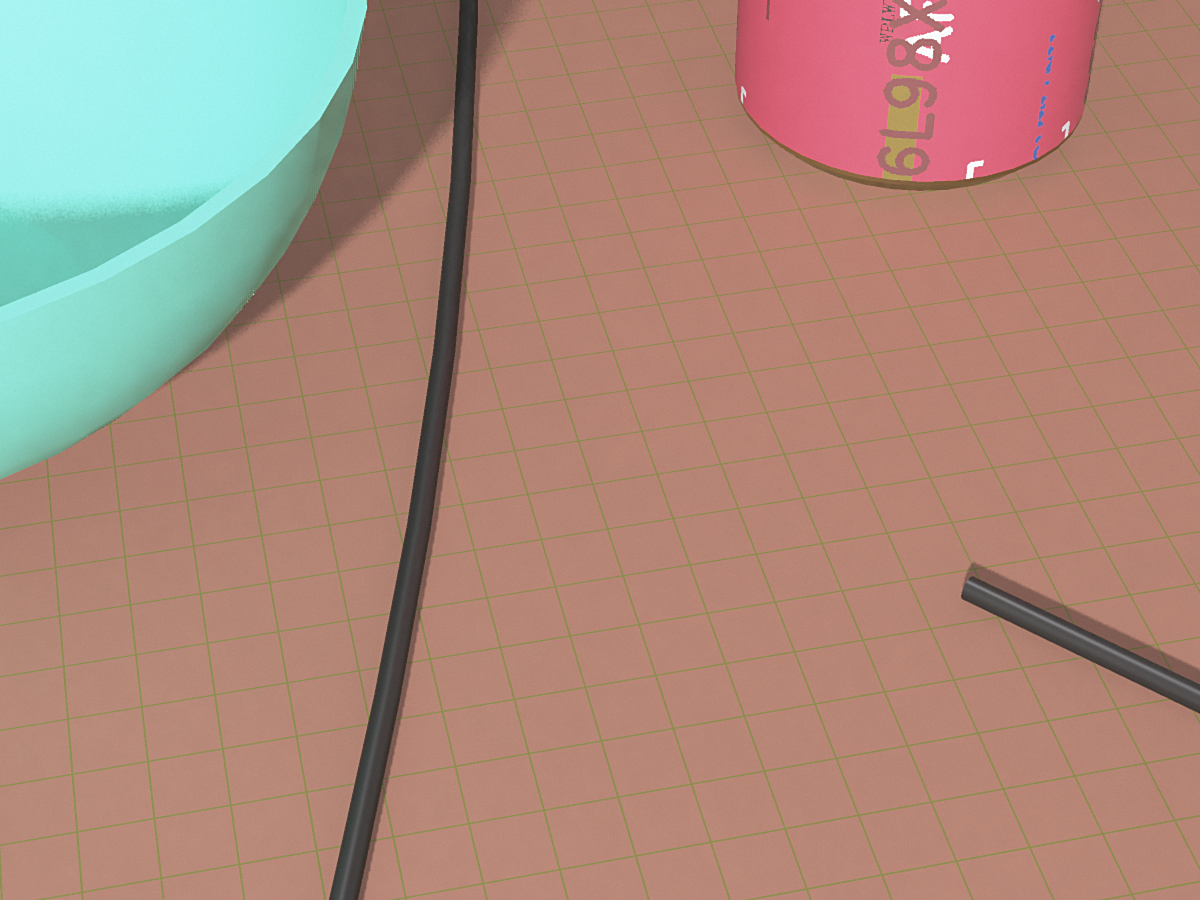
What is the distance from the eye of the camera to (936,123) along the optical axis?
1.379 feet

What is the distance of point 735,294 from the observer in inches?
16.25

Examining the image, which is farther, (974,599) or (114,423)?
(114,423)

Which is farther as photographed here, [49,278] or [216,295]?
[49,278]

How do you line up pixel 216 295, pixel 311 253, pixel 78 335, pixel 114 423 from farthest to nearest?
pixel 311 253
pixel 114 423
pixel 216 295
pixel 78 335

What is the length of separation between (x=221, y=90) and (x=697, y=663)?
140 mm

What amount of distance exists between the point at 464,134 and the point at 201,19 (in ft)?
0.173

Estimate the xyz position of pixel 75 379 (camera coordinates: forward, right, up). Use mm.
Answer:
(327, -71, 10)

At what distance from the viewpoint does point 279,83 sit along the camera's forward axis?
15.83 inches

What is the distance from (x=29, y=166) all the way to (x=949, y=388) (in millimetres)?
169

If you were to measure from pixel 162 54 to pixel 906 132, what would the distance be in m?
0.132

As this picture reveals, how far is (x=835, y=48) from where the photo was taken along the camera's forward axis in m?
0.416

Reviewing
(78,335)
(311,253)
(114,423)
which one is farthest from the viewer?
(311,253)

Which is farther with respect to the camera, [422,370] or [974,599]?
[422,370]

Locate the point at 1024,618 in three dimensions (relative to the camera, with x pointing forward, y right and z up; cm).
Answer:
(35.1, 6.2, -2.5)

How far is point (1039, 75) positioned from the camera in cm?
42.0

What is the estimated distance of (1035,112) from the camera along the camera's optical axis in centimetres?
42.6

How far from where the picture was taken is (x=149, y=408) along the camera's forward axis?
391 millimetres

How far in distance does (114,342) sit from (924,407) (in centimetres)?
13.6

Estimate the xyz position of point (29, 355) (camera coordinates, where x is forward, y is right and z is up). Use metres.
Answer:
(0.316, -0.075, 0.012)

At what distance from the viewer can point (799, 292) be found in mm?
413

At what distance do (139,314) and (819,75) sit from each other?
148 millimetres

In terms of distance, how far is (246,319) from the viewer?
408 millimetres
